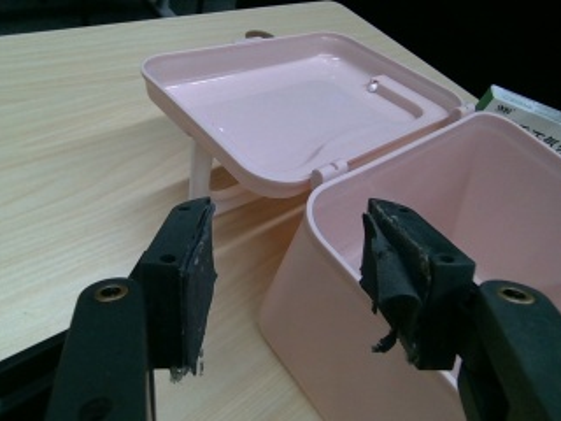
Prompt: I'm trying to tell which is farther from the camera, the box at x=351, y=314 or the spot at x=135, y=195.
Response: The spot at x=135, y=195

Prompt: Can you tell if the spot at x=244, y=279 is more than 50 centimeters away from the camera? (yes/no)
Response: No

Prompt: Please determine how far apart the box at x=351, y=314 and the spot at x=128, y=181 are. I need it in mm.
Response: 229 millimeters

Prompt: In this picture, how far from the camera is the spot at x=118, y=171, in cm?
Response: 32.4 centimeters

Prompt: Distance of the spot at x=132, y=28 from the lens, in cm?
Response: 47.4 centimeters

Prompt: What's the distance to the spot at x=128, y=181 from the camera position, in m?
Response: 0.320 meters

